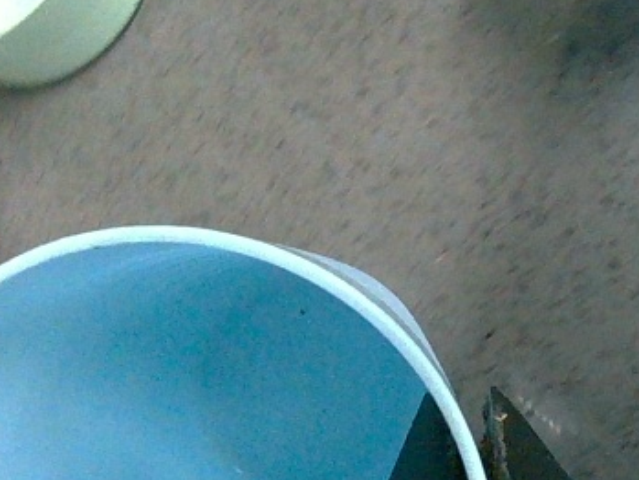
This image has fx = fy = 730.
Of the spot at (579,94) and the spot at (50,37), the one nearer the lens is the spot at (579,94).
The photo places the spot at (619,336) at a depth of 8 inches.
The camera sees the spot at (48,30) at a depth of 10 inches.
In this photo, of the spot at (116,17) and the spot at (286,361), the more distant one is the spot at (116,17).
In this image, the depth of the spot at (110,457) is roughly 5 inches.
